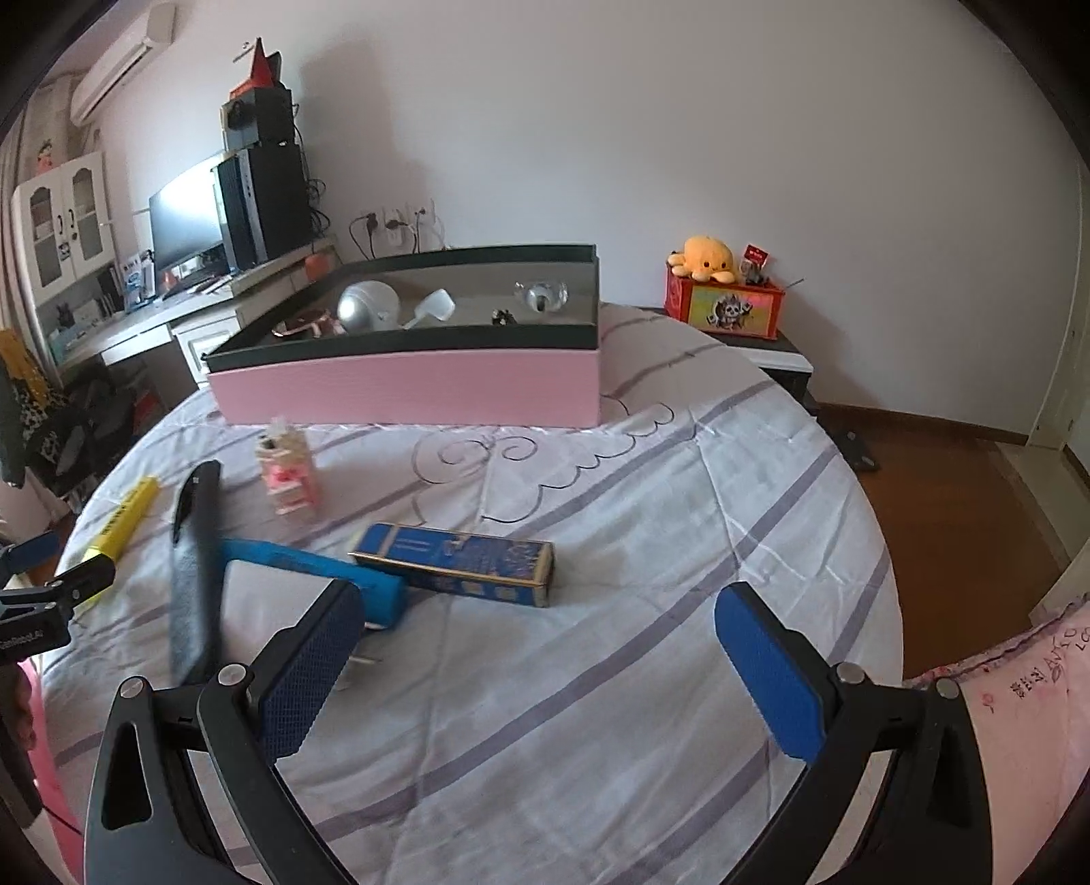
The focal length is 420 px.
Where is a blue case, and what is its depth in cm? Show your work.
Position in the image: (463, 564)
Edges: (447, 592), (455, 531)
Size in the image = √((455 − 447)² + (592 − 531)²) = 62 px
Actual size ≈ 2.3 cm
Depth = focal length × actual size / size in the image = 420 × 2.3 / 62 = 15.6 cm
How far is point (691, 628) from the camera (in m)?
0.131
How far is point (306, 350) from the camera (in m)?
0.218
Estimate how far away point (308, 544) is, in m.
0.171
